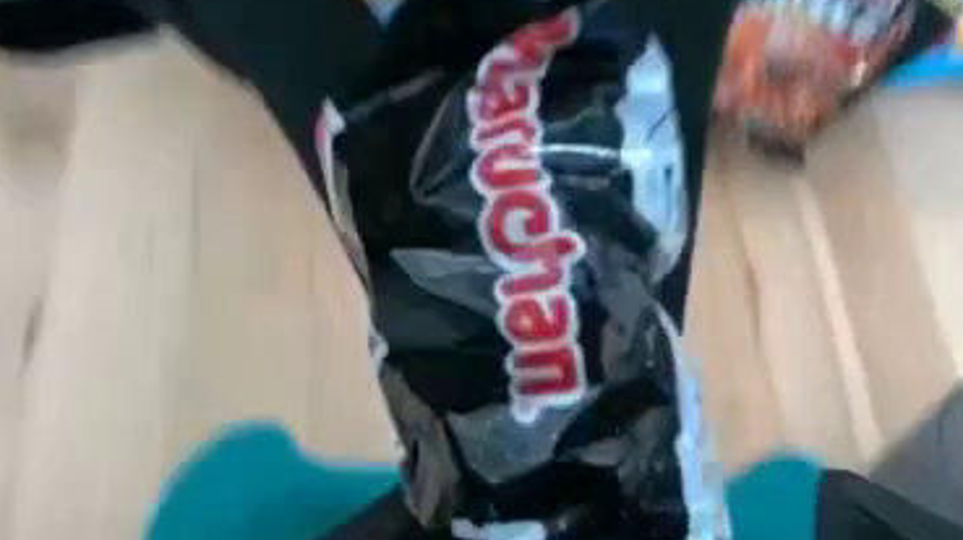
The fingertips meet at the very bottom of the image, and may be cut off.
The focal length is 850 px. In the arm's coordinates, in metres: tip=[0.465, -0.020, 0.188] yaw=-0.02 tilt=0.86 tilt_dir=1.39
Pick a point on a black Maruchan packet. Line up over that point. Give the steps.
Black Maruchan packet: pixel (549, 363)
Where the gripper would land: (615, 532)
Gap right in the picture ≈ -0.014 m
Gap up in the picture ≈ 0.008 m
Picture right, in the arm's axes = (cos(yaw), sin(yaw)) = (cos(-0.02), sin(-0.02)) = (1.000, -0.020)
Picture up, in the arm's axes = (-sin(yaw), cos(yaw)) = (0.020, 1.000)
Move = gap right * picture right + gap up * picture up = -0.014 * (1.000, -0.020) + 0.008 * (0.020, 1.000) = (-0.014, 0.008) m
Target = tip + move = (0.465, -0.020) + (-0.014, 0.008) = (0.451, -0.012) m
Distance to move = sqrt((-0.014)^2 + 0.008^2) = 0.016 m
Lined up before the move (within 0.02 m)? 0.016 < 0.02, so yes
